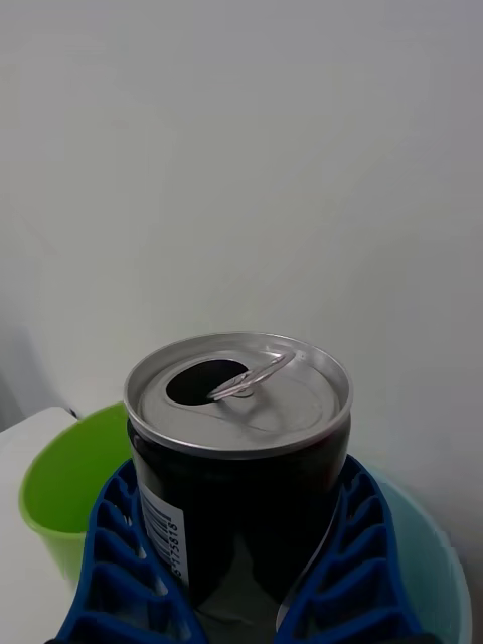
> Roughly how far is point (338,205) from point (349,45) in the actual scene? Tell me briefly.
Roughly 7.7 cm.
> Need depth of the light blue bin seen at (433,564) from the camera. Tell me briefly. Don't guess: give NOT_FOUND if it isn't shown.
About 21.4 cm.
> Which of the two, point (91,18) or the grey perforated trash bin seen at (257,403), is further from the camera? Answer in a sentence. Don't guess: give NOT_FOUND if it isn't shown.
NOT_FOUND
